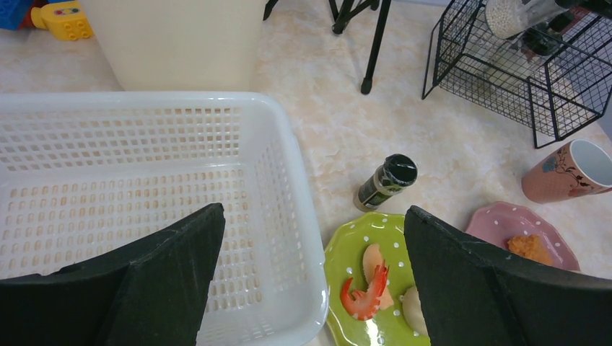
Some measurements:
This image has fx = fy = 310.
A mislabeled point sits on the mug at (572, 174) although it was supposed to mark the black-lidded jar. Is the mistake an offset to the left or right? Answer: right
If I want a cropped picture showing the black-lidded jar without the mug, should I cut from the left or right side? Answer: right
Which border of the frame, left or right, lies nearest the white basket at (120, 158)? Answer: left
